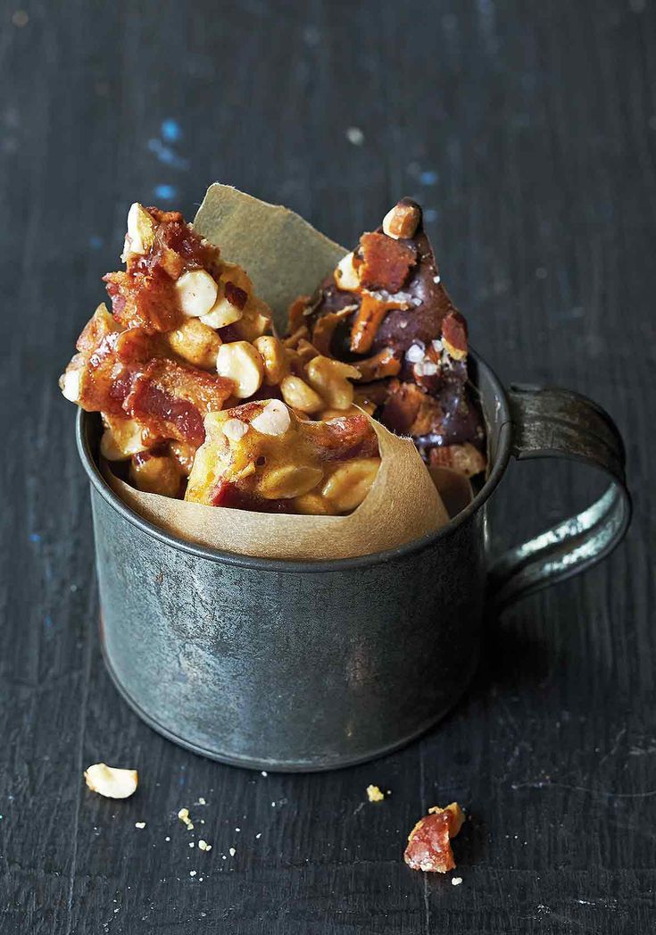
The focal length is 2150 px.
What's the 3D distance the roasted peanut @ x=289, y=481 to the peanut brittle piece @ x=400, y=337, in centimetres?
Somewhere around 5.1 centimetres.

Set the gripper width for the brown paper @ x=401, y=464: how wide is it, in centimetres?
Something like 7.2 centimetres.

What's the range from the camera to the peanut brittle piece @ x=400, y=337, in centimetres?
Depth: 44.8 centimetres.

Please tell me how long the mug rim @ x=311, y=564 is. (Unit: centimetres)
Roughly 7.5 centimetres.

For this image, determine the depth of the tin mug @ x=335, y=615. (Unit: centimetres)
It's about 42.0 centimetres away.

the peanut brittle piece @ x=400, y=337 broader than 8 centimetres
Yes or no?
No

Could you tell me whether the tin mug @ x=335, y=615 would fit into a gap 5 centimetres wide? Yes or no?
No

